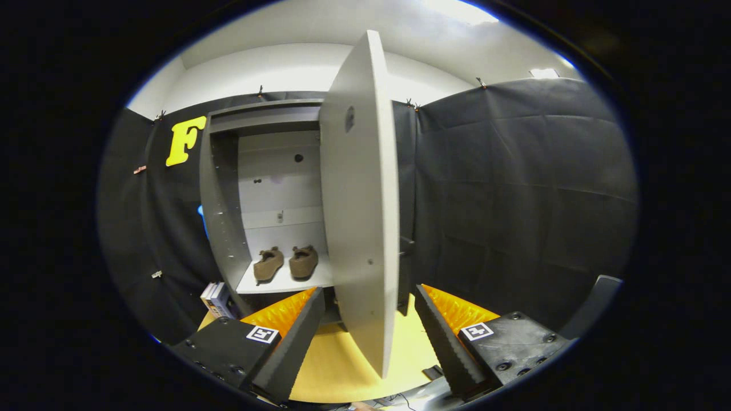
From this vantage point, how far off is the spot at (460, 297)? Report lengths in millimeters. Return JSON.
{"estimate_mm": 948}
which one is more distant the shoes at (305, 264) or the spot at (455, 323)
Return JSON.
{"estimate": "shoes at (305, 264)"}
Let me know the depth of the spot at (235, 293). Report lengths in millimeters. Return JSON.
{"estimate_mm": 411}
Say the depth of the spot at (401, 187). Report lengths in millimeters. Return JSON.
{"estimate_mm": 1190}
